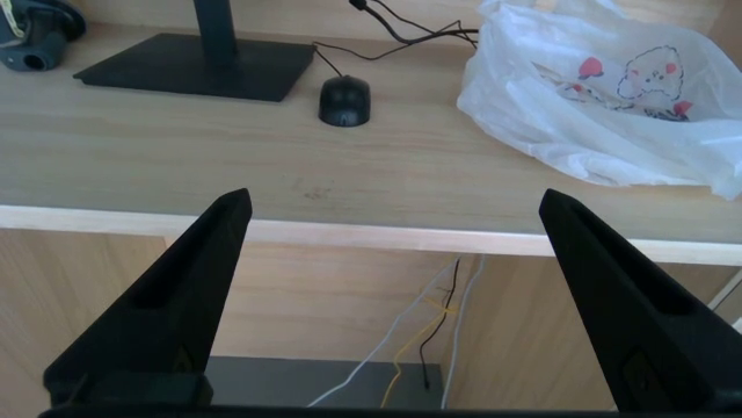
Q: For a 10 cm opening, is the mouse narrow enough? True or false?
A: true
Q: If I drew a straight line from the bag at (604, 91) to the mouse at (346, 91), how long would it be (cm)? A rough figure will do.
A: 31
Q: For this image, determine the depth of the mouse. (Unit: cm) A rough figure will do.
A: 34
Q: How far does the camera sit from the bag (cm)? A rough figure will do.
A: 44
